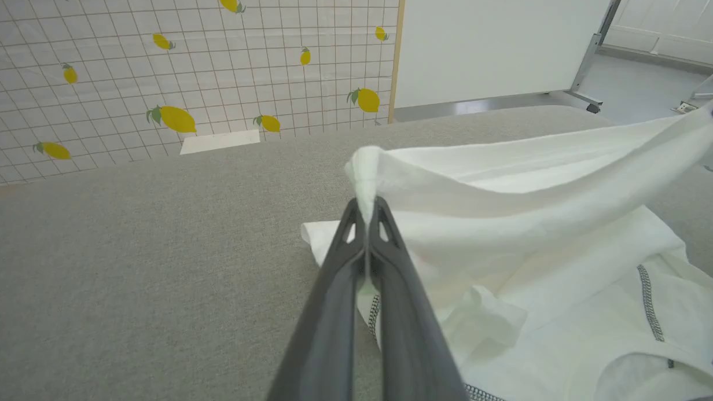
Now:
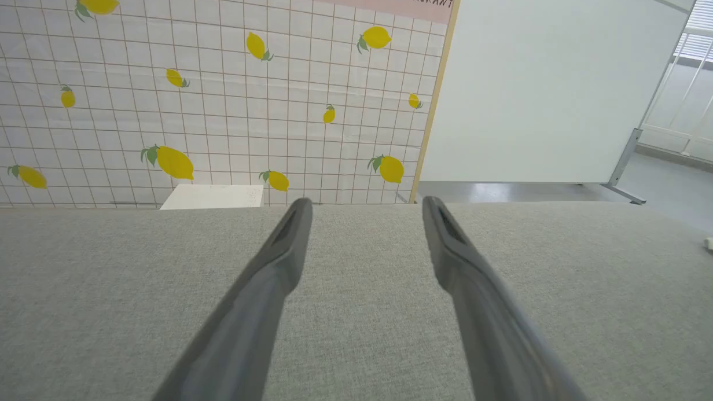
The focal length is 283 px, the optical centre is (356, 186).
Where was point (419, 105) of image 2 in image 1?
[386, 36]
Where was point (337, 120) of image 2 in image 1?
[313, 60]
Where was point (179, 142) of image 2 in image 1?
[177, 100]
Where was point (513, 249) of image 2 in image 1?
[442, 146]
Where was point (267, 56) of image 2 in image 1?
[240, 8]
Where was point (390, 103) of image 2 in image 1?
[359, 39]
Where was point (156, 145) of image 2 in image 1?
[158, 106]
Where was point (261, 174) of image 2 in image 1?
[254, 119]
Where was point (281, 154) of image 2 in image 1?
[269, 99]
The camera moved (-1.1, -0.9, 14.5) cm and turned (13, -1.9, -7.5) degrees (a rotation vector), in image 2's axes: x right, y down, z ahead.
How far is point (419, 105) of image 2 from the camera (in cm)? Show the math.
Same point in image 1: (386, 36)
Lens distortion: small
With the camera's turn undone = (386, 36) rotated by (-13, 1.9, 7.5) degrees = (406, 115)
Disparity in x = 406 - 419 = -13 px
Pixels from centre = 406 - 356 = 50 px
Depth = (focal length * move right - pixels from centre * move ahead) / disparity = (283 * (-1.1) - 50 * 14.5) / (-13) = (-311.3 - 725) / (-13) = -1036.3 / (-13) = 79.7 cm
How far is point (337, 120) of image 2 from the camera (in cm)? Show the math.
Same point in image 1: (313, 60)
Lens distortion: small
With the camera's turn undone = (313, 60) rotated by (-13, 1.9, 7.5) degrees = (337, 128)
Disparity in y = 128 - 120 = 8 px, too small to triangulate
Estimated depth: about 77.0 cm
